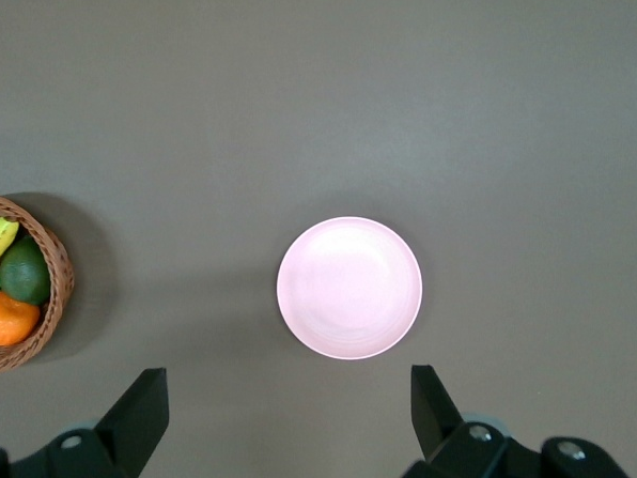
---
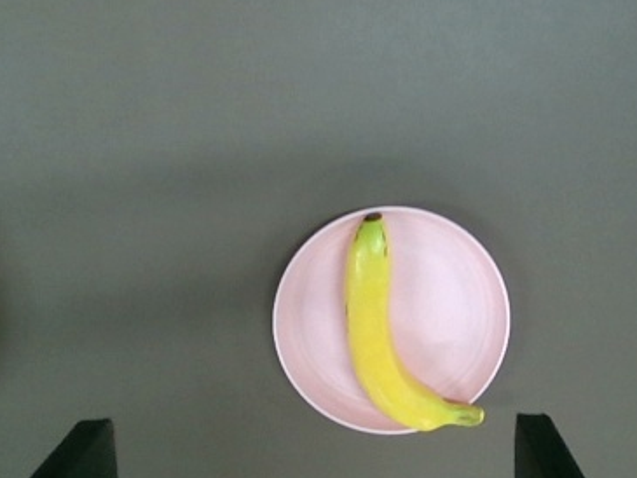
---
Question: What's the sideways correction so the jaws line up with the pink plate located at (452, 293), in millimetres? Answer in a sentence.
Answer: Lining my fingers up with the pink plate located at (452, 293) takes a sideways move of 93 mm to the right.

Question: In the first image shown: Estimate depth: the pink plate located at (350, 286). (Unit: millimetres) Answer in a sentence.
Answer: The photo places the pink plate located at (350, 286) at a depth of 576 mm.

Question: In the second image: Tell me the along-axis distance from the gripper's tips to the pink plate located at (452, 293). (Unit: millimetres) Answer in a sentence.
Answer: The axial distance from the jaws to the pink plate located at (452, 293) is 401 mm.

